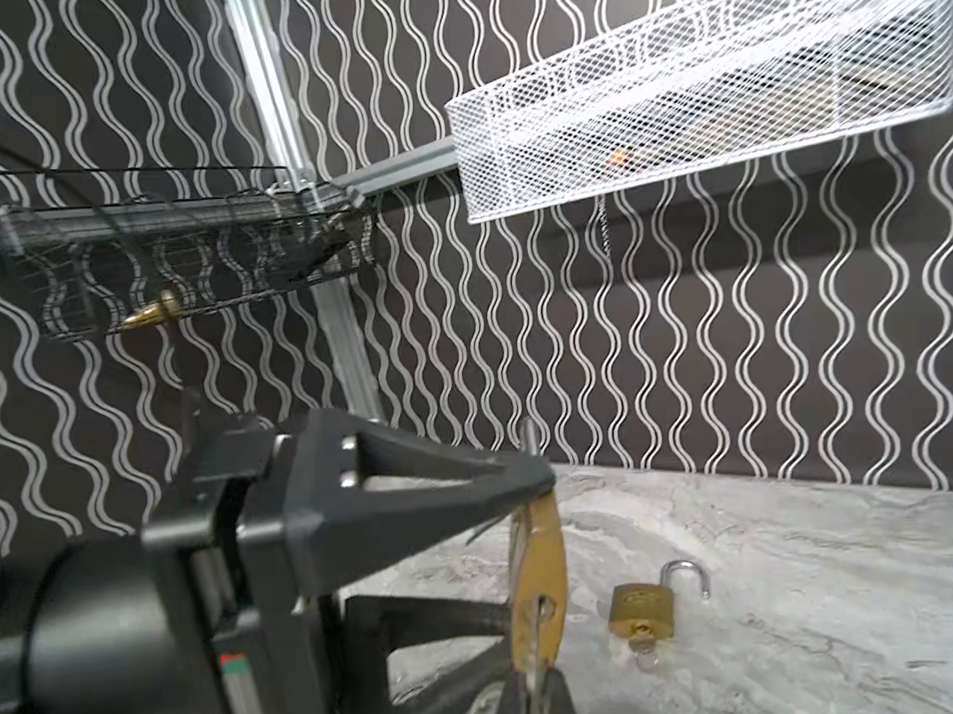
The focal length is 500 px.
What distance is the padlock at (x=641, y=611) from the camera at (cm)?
~38.6 centimeters
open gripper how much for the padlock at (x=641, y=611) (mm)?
~48 millimeters
